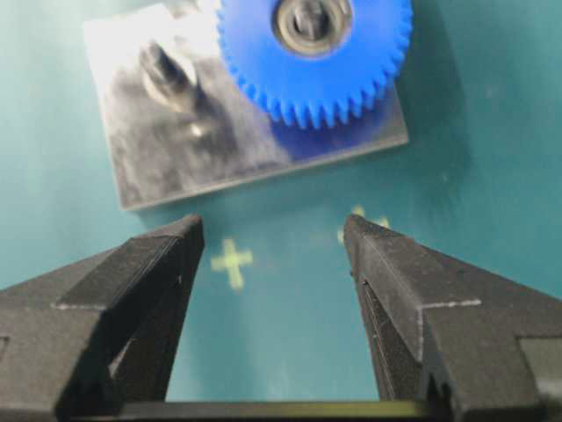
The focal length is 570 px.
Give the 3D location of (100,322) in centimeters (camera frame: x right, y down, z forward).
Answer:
(-2.7, 1.6, 8.7)

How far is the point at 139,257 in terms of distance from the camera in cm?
11.5

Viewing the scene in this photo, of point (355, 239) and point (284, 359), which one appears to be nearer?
point (355, 239)

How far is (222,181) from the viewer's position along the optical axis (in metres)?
0.287

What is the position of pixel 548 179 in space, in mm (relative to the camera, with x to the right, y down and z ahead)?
(139, -20, 294)

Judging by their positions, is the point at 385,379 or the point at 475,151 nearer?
the point at 385,379

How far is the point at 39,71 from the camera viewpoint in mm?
333

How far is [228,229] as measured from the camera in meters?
0.308

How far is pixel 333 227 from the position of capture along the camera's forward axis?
0.302m

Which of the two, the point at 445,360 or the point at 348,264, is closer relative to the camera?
the point at 445,360

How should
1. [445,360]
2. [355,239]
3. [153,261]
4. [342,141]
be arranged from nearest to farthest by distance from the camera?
[445,360], [153,261], [355,239], [342,141]

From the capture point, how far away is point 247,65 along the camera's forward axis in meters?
0.240

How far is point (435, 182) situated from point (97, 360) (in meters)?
0.243

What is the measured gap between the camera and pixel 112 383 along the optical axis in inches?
3.84

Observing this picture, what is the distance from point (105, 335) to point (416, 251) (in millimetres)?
63

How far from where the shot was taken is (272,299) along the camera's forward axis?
0.987 ft

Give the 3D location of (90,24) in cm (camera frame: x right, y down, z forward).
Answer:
(-10.9, -11.3, 33.2)

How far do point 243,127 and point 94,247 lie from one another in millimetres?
107

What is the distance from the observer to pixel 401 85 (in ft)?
1.013

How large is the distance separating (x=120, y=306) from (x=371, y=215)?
0.721 ft

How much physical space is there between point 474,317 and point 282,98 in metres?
0.166

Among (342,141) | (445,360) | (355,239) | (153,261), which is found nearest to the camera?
(445,360)
